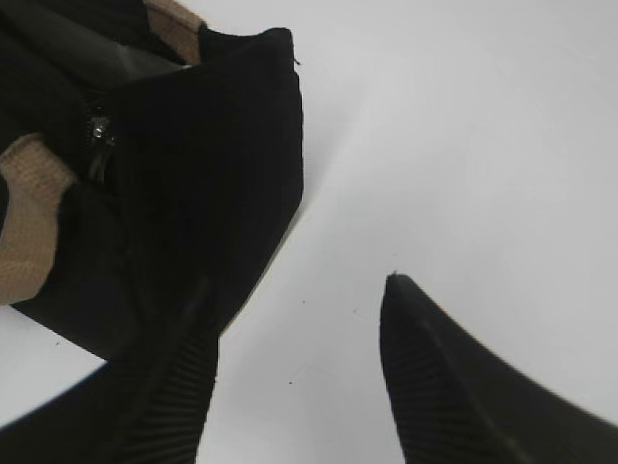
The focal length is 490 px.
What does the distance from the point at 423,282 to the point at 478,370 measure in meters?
0.280

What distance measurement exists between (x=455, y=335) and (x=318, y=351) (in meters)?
0.248

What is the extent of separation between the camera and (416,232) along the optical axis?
0.366 metres

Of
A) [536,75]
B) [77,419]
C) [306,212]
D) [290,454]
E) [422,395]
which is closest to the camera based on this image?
[77,419]

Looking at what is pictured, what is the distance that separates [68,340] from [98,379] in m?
0.258

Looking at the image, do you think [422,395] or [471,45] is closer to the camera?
[422,395]

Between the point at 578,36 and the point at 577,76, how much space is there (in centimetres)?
4.4

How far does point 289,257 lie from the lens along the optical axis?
0.348 metres

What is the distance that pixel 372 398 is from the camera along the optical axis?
1.074ft

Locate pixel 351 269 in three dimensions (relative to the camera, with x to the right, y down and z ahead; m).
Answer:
(0.030, 0.027, 0.351)

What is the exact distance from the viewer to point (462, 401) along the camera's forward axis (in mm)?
73

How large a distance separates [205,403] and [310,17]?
37.2 centimetres

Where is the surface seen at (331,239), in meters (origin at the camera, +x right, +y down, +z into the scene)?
(0.016, 0.005, 0.356)

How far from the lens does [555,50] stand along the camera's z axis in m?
0.431

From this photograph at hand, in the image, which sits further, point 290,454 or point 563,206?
point 563,206

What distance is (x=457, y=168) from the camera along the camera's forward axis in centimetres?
38.5

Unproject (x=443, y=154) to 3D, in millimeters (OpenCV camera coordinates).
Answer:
(106, -61, 387)

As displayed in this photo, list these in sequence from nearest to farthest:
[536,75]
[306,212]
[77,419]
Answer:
1. [77,419]
2. [306,212]
3. [536,75]

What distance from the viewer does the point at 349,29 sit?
0.410 m

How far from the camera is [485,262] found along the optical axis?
0.366 metres

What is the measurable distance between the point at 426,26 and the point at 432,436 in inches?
15.95

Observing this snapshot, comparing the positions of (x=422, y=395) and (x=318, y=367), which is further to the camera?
(x=318, y=367)

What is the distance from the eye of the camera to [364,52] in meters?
0.406
